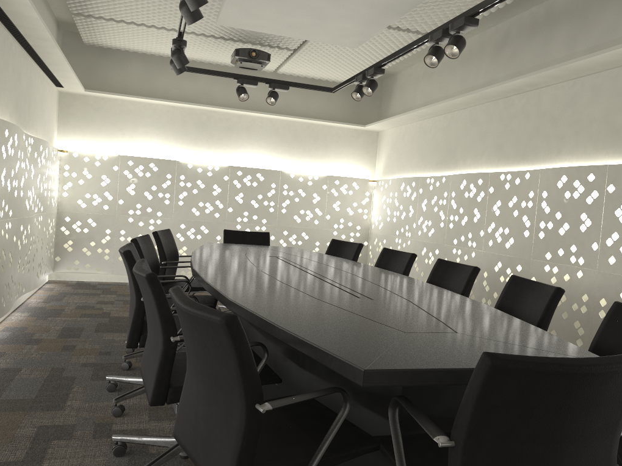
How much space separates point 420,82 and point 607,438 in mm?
5116

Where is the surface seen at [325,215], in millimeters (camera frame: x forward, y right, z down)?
(6560, 177, -218)

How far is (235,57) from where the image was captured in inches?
191

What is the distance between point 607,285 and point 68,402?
3038mm

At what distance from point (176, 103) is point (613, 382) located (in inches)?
218

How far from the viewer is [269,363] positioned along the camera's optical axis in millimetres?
2393

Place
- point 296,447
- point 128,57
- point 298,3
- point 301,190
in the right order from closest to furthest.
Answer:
point 296,447 → point 298,3 → point 128,57 → point 301,190

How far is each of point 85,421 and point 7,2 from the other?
91.9 inches

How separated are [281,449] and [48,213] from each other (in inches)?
180

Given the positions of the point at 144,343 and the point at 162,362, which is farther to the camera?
the point at 144,343

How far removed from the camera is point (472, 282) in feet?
9.71

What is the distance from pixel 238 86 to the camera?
15.3 feet

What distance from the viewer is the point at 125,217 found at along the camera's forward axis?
591 cm

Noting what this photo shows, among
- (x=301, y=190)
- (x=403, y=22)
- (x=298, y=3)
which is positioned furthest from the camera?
(x=301, y=190)

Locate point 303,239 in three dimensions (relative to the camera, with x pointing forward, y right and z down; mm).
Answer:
(6491, -88, 77)

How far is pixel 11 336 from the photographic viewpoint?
11.8ft

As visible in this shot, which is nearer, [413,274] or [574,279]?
[574,279]

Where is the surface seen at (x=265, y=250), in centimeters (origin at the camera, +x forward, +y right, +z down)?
(405, -34, 13)

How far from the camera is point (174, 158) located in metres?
6.15

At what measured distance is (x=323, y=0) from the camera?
299cm

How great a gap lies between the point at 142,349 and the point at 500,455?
2.84m

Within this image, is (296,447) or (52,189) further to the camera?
(52,189)

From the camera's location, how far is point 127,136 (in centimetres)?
599
